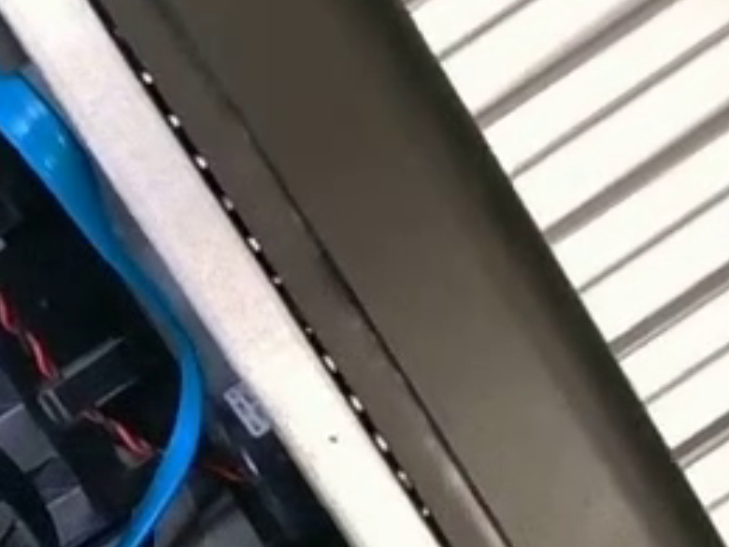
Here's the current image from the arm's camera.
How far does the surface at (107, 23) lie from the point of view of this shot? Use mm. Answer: 150
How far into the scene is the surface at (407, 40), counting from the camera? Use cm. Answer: 16.2
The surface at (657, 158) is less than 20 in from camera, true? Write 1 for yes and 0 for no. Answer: 1
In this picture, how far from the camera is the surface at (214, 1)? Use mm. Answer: 151
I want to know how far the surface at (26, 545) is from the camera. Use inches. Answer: 8.2
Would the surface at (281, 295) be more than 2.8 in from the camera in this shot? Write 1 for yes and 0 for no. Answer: 1
